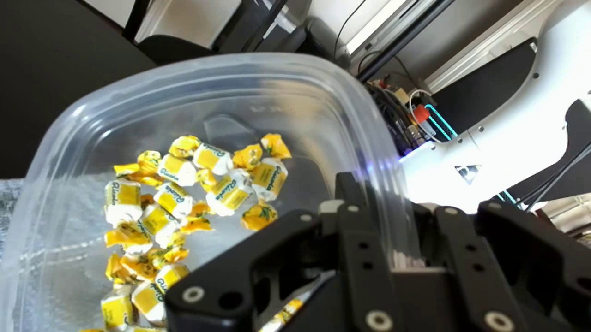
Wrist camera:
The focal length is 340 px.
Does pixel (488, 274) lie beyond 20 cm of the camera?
no

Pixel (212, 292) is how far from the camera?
8.7 cm

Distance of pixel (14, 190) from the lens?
23.3 cm

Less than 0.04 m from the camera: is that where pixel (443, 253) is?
no

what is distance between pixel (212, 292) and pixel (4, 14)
38.8 cm

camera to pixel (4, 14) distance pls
32.1 cm

